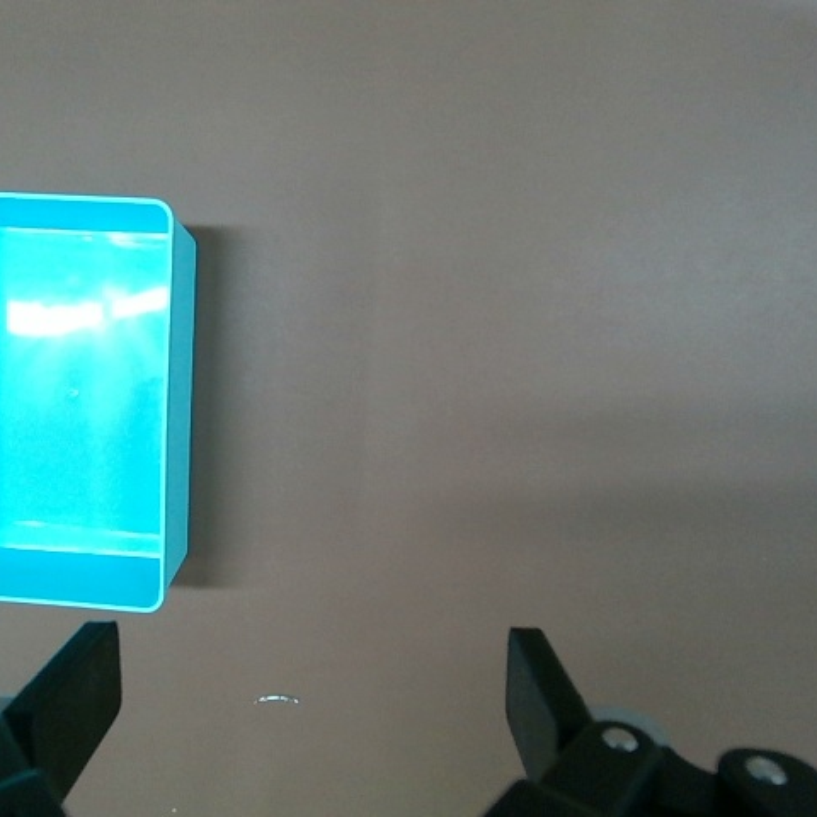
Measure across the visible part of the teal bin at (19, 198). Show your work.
Real size ≈ 32.1 cm
Edges: (17, 601), (30, 195)
Apparent size = √((30 − 17)² + (601 − 195)²) = 406 px
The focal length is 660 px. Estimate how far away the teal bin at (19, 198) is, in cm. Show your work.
Distance = focal length × real size / apparent size = 660 × 32.1 / 406 = 52.2 cm
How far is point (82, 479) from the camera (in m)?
0.616
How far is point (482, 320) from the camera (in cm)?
59.1
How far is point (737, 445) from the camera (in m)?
0.596
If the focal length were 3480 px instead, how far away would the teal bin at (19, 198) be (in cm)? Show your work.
Distance = focal length × real size / apparent size = 3480 × 32.1 / 406 = 275.1 cm
